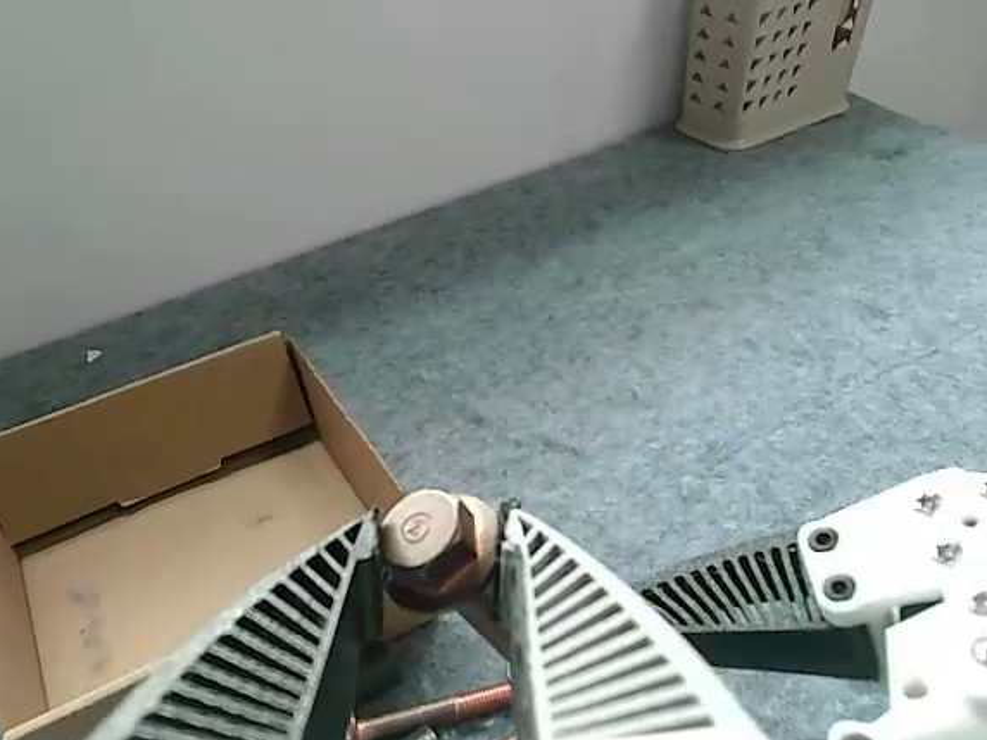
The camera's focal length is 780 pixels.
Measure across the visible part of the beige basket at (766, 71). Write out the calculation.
Real span ≈ 13.9 cm
Edges: (685, 75), (851, 75)
Span in pixels = 851 - 685 = 166 px
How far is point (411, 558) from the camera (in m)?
0.12
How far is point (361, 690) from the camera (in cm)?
29.0
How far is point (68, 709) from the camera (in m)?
0.24
